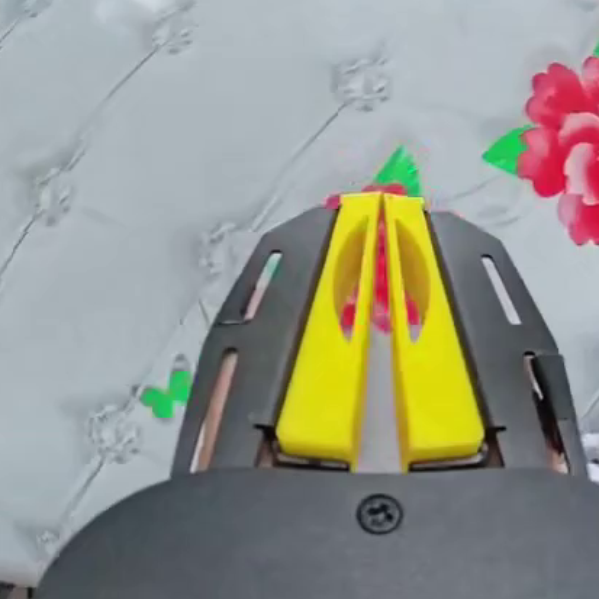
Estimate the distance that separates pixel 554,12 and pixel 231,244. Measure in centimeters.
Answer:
roughly 27.1 cm
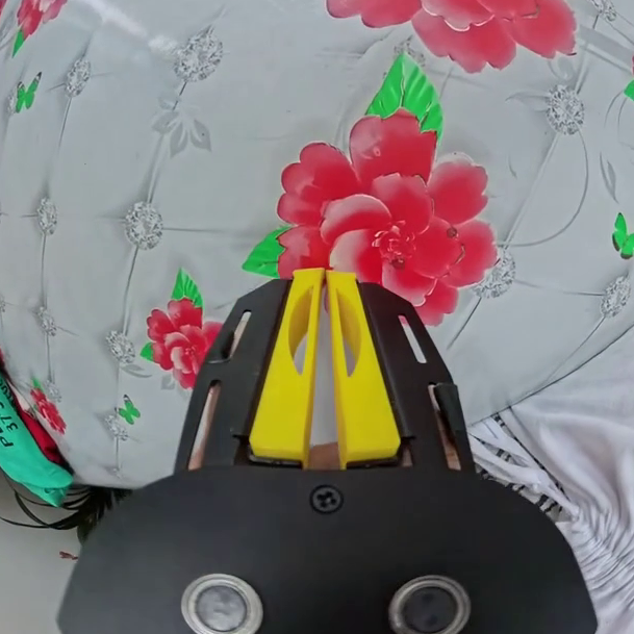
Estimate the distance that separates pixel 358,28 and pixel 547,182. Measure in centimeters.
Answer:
roughly 15.7 cm
